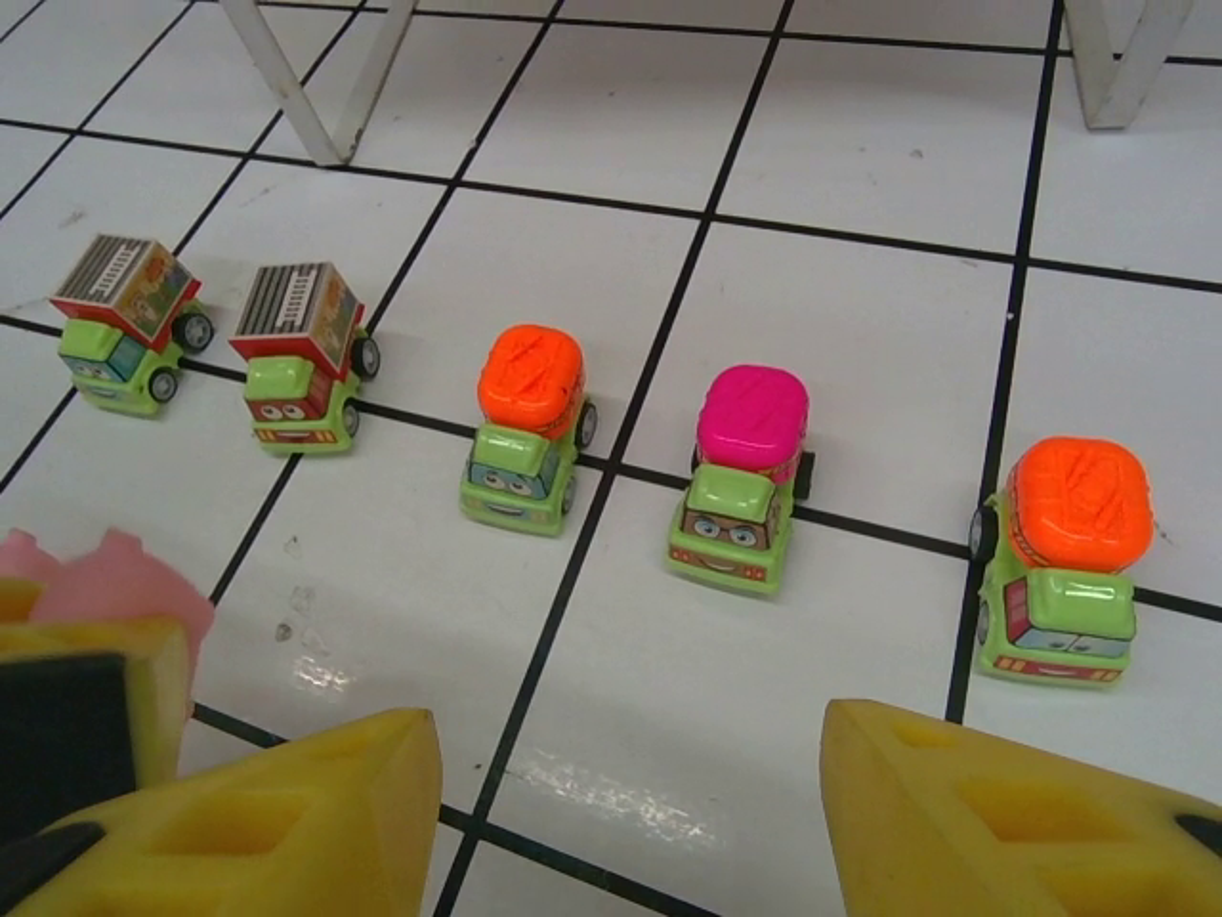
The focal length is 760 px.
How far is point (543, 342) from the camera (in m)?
0.20
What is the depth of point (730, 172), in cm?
26.7
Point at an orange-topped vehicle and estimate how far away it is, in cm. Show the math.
Pixel: (520, 486)
Endpoints: (516, 530), (550, 328)
Size in pixels = √((550 - 516)² + (530 - 328)²) = 205 px
Real size ≈ 5.6 cm
Depth = focal length · real size / size in pixels = 760 · 5.6 / 205 = 20.8 cm
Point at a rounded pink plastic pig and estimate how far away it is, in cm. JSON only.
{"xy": [111, 583], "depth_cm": 14.7}
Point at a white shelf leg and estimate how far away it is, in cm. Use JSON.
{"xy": [1114, 86], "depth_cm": 23.6}
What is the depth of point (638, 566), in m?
0.20
